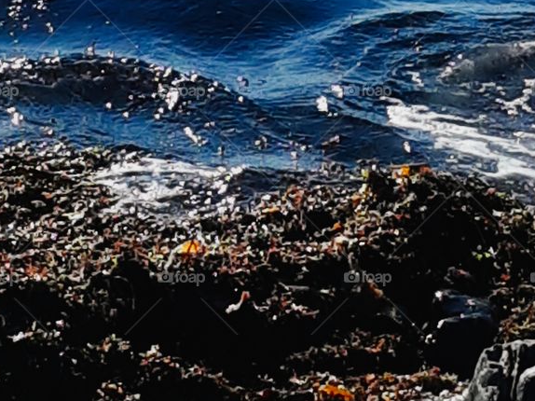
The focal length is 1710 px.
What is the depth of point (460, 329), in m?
6.94
